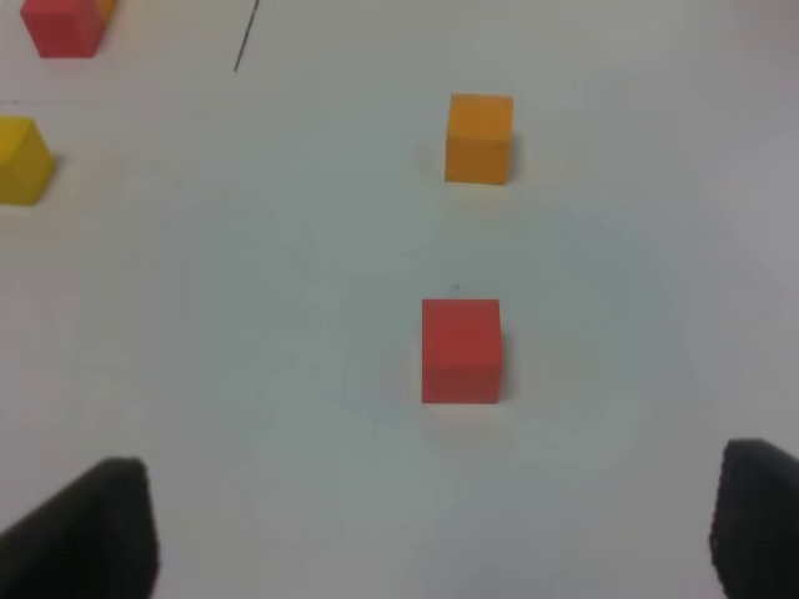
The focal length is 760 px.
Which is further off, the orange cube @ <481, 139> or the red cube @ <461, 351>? orange cube
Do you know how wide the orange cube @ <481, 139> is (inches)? 1.6
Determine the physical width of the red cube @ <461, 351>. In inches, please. 1.6
